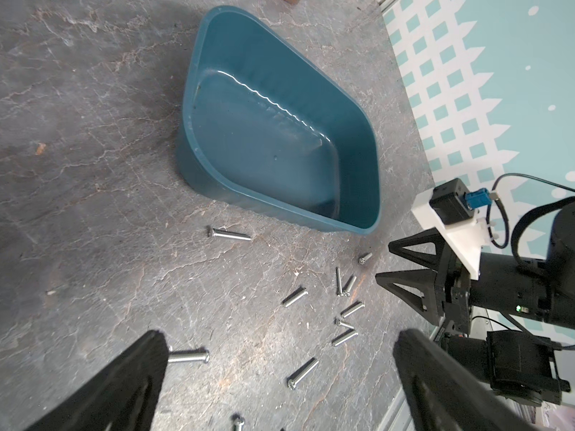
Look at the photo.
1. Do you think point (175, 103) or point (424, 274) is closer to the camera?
Point (175, 103).
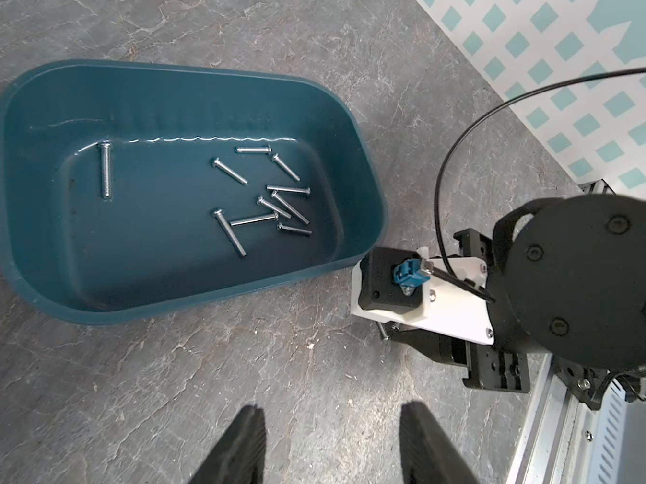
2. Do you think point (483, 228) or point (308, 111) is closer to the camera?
Point (308, 111).
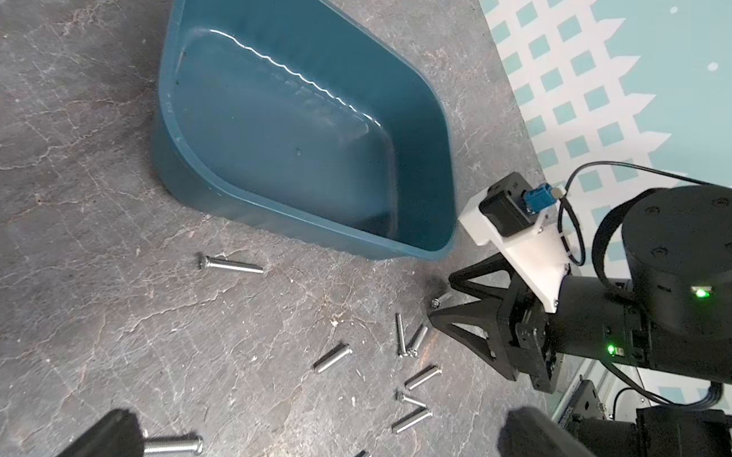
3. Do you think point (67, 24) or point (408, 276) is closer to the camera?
Point (67, 24).
